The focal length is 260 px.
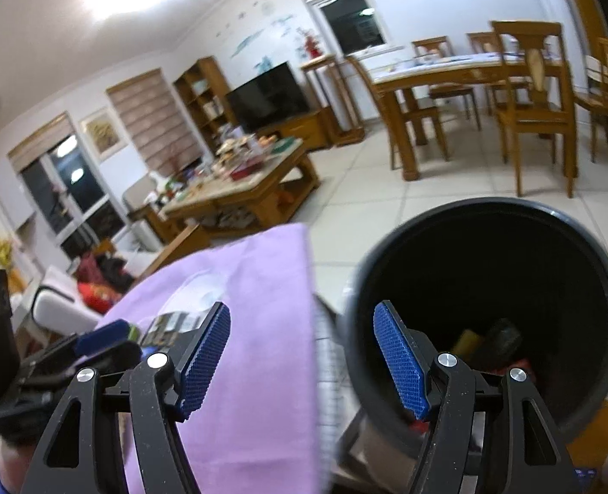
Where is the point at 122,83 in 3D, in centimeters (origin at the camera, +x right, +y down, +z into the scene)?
(-275.6, -248.0, 277.7)

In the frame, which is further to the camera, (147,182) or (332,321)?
(147,182)

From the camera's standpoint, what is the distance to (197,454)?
16.8cm

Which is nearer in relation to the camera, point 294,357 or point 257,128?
point 294,357

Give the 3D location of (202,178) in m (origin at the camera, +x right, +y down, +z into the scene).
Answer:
(-0.994, -0.670, 2.423)

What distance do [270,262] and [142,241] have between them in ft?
11.024

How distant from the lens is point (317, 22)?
2490mm

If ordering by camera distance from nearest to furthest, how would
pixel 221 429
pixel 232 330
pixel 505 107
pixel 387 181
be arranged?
pixel 221 429 → pixel 232 330 → pixel 505 107 → pixel 387 181

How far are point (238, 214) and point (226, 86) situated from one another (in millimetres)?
2673

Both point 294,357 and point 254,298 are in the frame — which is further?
point 254,298

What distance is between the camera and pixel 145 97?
3.154 m

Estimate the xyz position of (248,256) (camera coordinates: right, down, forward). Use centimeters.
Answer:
(-8.1, 1.4, 38.2)

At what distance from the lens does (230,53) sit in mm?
3153

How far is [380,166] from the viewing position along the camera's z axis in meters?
2.194

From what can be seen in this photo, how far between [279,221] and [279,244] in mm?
1514

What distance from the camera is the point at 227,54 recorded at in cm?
318.1

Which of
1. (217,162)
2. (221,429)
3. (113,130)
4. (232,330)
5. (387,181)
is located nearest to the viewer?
(221,429)

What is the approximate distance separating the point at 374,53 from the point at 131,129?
11.571 feet

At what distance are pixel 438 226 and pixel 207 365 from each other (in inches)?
10.83

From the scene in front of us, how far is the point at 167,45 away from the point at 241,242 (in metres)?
4.933

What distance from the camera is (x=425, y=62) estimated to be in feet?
4.168

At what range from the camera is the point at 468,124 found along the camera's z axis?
219.5 centimetres

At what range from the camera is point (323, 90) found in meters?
2.893
